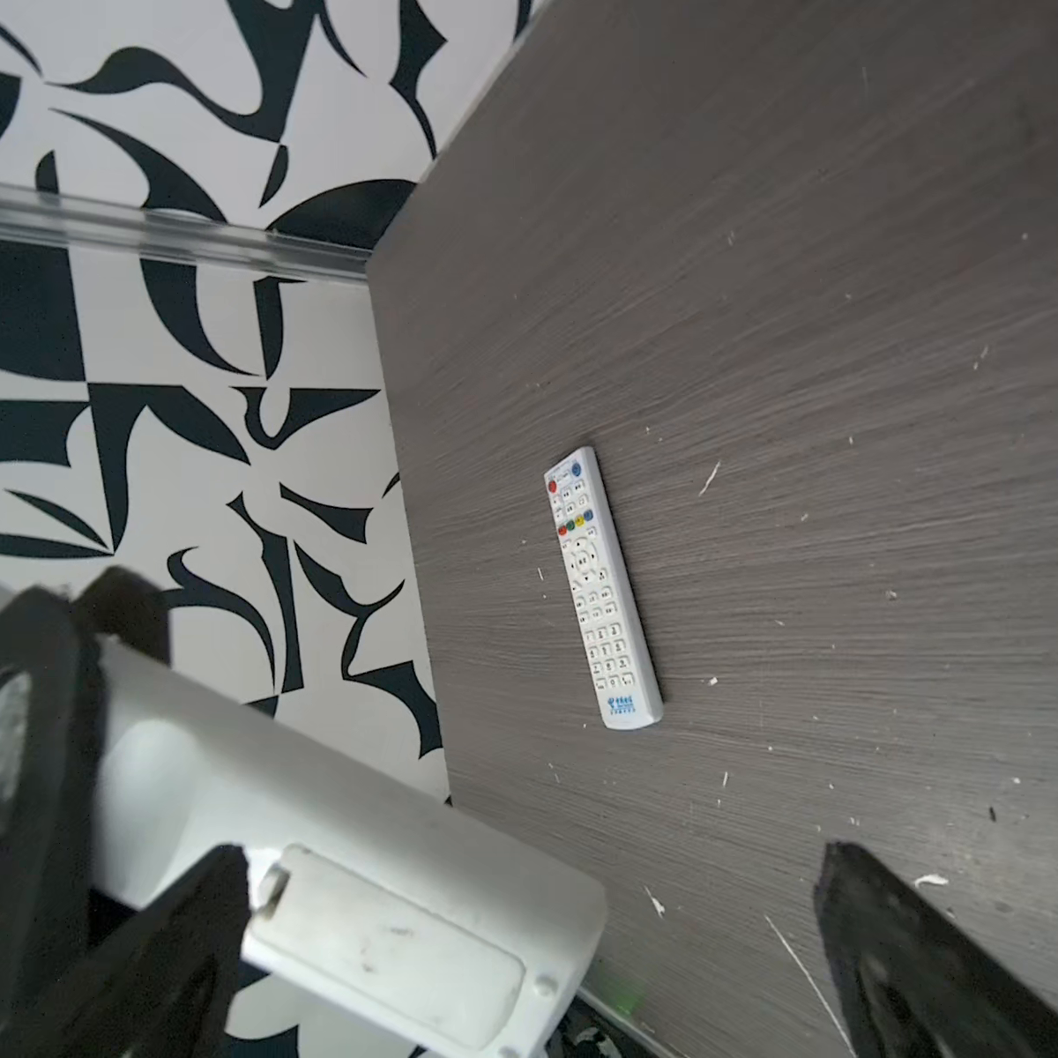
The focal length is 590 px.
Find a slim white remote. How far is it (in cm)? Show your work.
Position in the image: (614, 644)
Edges: (565, 460), (635, 727)
Size in pixels = √((635 − 565)² + (727 − 460)²) = 276 px
True size ≈ 18.2 cm
Distance from the camera = focal length × true size ÷ size in pixels = 590 × 18.2 ÷ 276 = 38.9 cm
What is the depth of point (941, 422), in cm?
25.5
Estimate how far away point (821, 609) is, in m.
0.307
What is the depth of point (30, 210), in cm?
56.3
